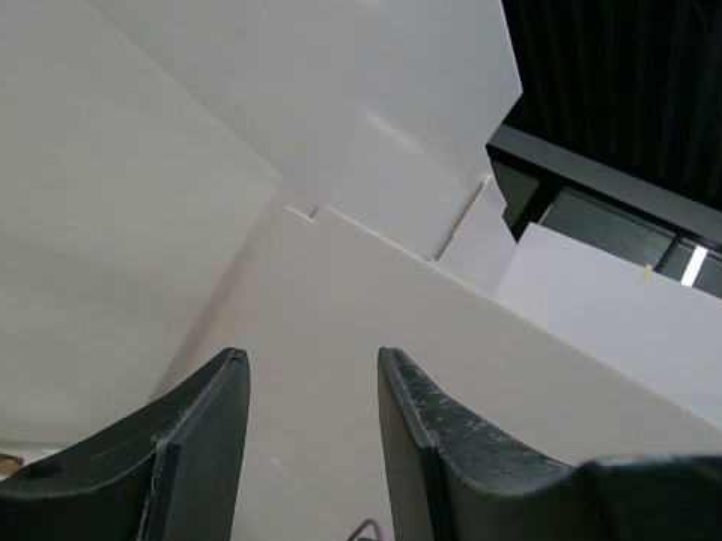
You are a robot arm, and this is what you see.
When you look at this photo, can you tell me which of the two, the spot at (373, 172) or the spot at (229, 304), is positioned farther away from the camera that took it?
(a) the spot at (229, 304) (b) the spot at (373, 172)
(b) the spot at (373, 172)
When you look at this photo, can you tell me which of the two, the spot at (611, 199) or the spot at (3, 218), is positioned farther away from the camera that took it?
(a) the spot at (3, 218) (b) the spot at (611, 199)
(b) the spot at (611, 199)
When you look at this photo, can you tell me which of the two, the spot at (540, 188) or the spot at (698, 50), is positioned farther away from the camera that took it?
(a) the spot at (540, 188) (b) the spot at (698, 50)
(a) the spot at (540, 188)
The spot at (611, 199) to the spot at (229, 304), how far?
(a) 18 ft (b) 12 ft
(b) 12 ft
